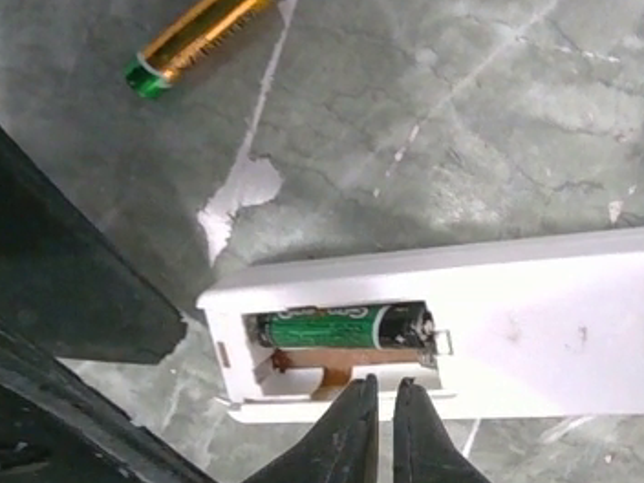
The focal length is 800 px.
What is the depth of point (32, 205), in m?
0.175
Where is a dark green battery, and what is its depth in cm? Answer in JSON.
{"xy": [346, 328], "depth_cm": 17.6}
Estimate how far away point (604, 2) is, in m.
0.156
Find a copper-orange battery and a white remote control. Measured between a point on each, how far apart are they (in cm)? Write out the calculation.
Copper-orange battery: pixel (202, 28), depth ~ 17.4 cm
White remote control: pixel (613, 311), depth ~ 15.6 cm
Offset across the image ~ 10.6 cm
Depth offset = 17.4 - 15.6 = 1.8 cm
Distance = sqrt(offset across the image**2 + depth offset**2) = sqrt(10.6**2 + 1.8**2) = 10.8 cm
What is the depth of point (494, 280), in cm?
16.2
